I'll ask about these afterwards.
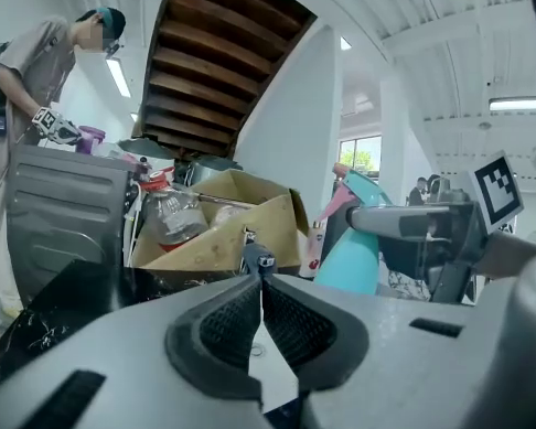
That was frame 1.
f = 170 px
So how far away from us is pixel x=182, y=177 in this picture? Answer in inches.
69.0
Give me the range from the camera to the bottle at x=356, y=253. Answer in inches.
7.0
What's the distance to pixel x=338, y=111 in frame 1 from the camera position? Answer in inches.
38.8
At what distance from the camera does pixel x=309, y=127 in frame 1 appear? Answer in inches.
44.6
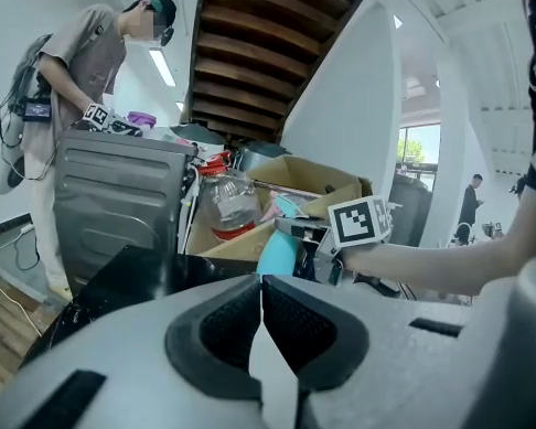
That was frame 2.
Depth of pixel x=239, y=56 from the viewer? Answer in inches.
44.9
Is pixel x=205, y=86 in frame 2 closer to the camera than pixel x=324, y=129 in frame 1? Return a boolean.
False
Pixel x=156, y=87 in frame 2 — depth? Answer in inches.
89.6
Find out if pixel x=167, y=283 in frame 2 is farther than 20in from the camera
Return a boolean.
False
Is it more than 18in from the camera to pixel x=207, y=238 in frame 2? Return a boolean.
True
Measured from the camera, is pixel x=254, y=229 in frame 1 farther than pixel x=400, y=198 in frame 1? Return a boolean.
False
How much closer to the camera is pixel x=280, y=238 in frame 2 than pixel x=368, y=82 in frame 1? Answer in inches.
42.8
